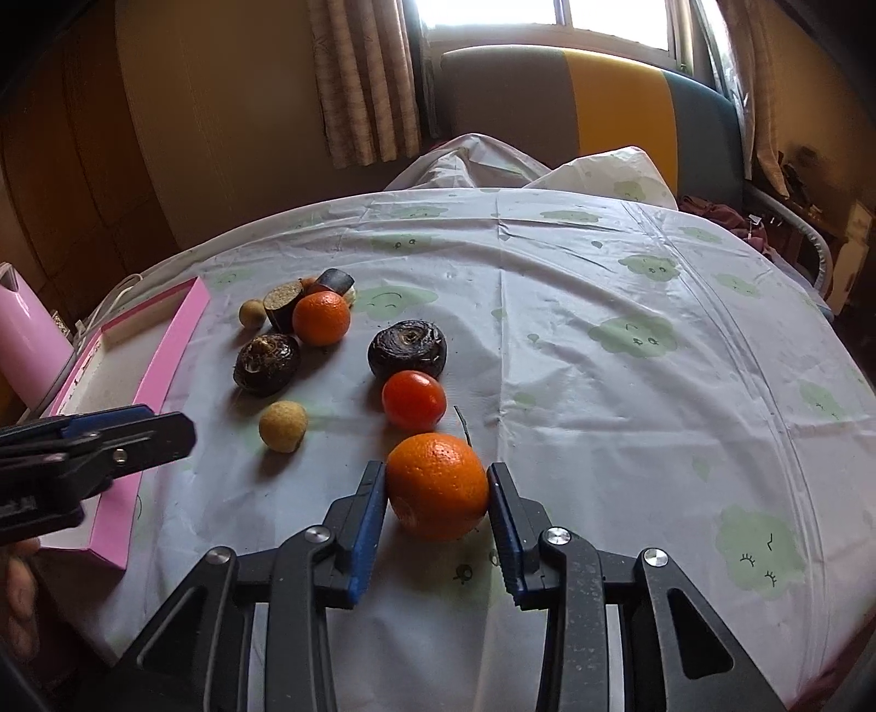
If this photo were rotated 180 degrees, which would then sit nearer the top edge, the dark fruit at pixel (415, 344) or the orange at pixel (436, 478)?
Answer: The orange.
In pixel coordinates where y counts downward from the top row, which of the orange at pixel (436, 478) or the dark fruit at pixel (415, 344) has the larger y value?
Answer: The orange.
Subtracting the camera distance of the orange at pixel (436, 478) from that of the dark fruit at pixel (415, 344), is the result positive or negative?
Answer: Positive.
After exchanging the positions of the orange at pixel (436, 478) and the dark fruit at pixel (415, 344), would the camera see the dark fruit at pixel (415, 344) as the nearer of the two?
Answer: Yes.
